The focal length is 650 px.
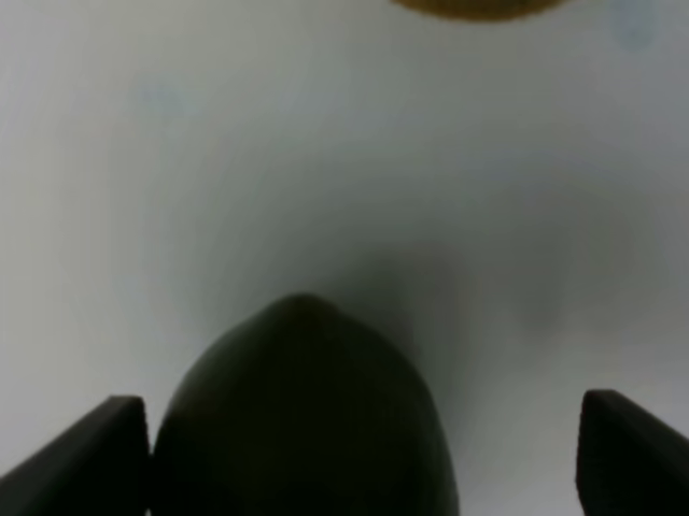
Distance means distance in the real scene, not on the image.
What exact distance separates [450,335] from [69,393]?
0.323 feet

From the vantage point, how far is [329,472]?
0.355 feet

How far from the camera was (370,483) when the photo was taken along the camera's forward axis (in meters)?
0.110

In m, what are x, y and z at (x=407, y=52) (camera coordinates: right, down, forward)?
(0.012, -0.042, 0.134)

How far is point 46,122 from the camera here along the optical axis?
14.2 cm

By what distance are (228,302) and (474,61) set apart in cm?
7.8

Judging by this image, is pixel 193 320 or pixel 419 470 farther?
pixel 193 320

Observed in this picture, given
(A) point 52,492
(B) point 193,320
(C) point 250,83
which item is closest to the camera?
(A) point 52,492

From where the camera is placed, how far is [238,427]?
112 millimetres

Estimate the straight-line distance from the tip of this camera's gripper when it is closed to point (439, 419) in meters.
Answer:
0.051

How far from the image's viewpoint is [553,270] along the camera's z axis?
15.1 cm

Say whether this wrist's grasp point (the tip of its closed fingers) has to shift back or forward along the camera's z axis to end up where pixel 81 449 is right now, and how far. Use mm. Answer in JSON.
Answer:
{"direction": "back", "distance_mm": 24}

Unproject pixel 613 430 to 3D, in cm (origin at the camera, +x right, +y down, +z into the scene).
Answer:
(4.2, 2.7, 10.4)

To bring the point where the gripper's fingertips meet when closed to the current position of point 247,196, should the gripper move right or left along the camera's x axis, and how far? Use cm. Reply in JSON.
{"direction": "left", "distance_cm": 2.5}

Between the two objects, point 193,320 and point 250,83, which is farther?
point 193,320

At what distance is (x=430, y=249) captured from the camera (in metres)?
0.150

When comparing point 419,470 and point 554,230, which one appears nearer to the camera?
point 419,470

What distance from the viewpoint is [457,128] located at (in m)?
0.140

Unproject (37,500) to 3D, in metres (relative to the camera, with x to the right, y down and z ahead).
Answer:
(-0.039, 0.031, 0.084)

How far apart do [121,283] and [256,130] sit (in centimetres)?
5.0

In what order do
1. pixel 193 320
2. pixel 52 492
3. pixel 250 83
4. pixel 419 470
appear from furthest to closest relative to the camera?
pixel 193 320
pixel 250 83
pixel 419 470
pixel 52 492

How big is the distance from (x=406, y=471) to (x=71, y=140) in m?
0.099

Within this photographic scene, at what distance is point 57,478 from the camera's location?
88 millimetres

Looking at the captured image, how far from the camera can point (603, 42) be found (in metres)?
0.133

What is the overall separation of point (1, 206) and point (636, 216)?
0.142m

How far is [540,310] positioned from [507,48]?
0.060 meters

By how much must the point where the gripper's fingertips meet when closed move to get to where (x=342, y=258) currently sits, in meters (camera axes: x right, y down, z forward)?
(-0.003, -0.030, 0.032)
